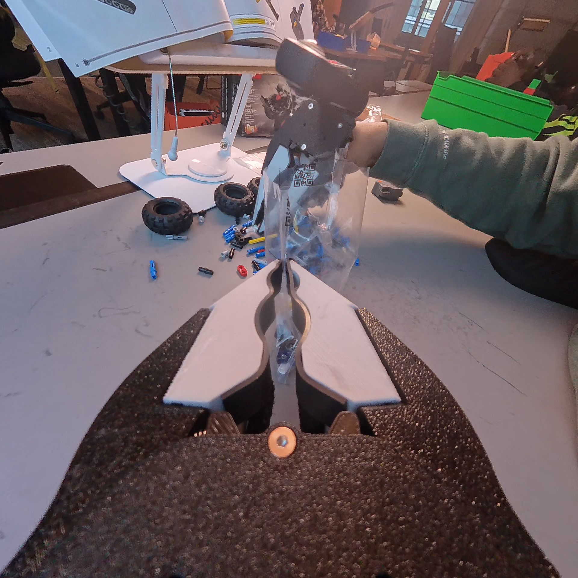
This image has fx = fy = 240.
The spot at (19, 92) has a depth from the camera of 2.115 meters.
The distance separating the spot at (58, 302) and the spot at (391, 376) is roughly 0.278 meters.
The spot at (266, 106) sits 0.522 meters from the camera.
The distance from the camera to the spot at (301, 163) is 0.303 meters.
The spot at (391, 376) appears at a camera distance of 0.071 meters.
